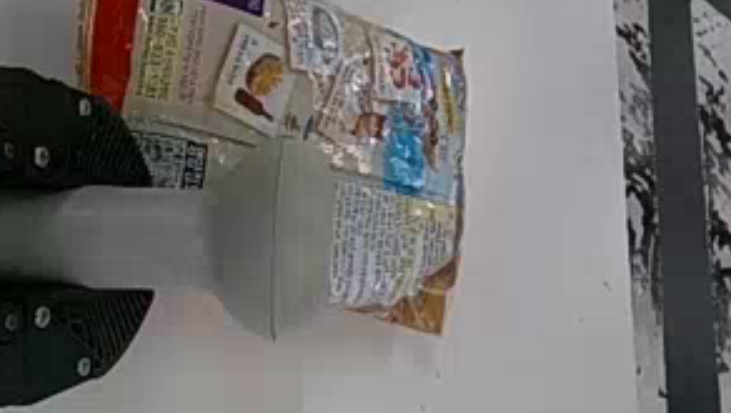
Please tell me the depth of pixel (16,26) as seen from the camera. The estimated depth of pixel (16,26) from the camera is 23.8 centimeters.
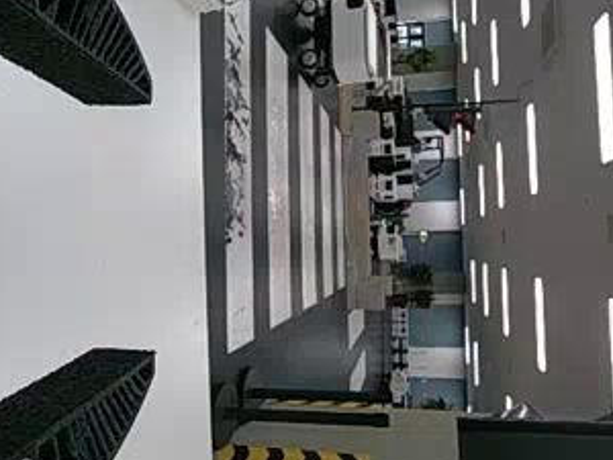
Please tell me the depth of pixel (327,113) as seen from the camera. The estimated depth of pixel (327,113) from the camera is 562.4 centimeters.
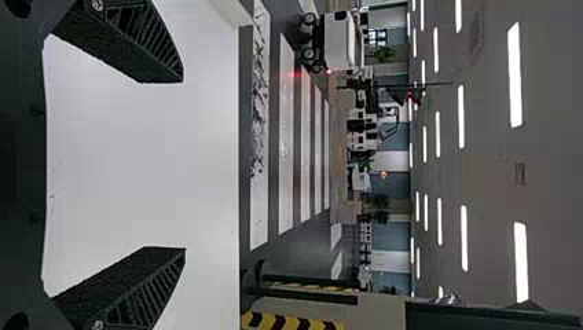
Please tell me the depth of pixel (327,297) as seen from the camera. The estimated depth of pixel (327,297) from the camera is 217.0 centimeters.
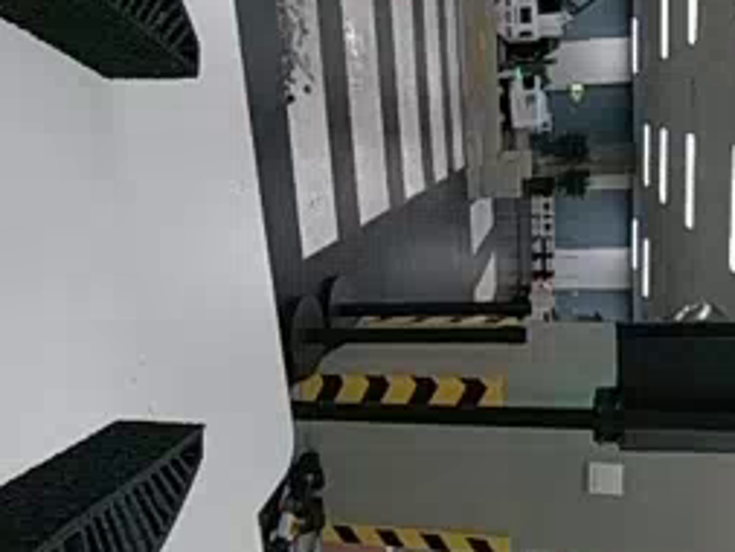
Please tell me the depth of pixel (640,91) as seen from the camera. The estimated depth of pixel (640,91) from the camera is 1253.0 centimeters.
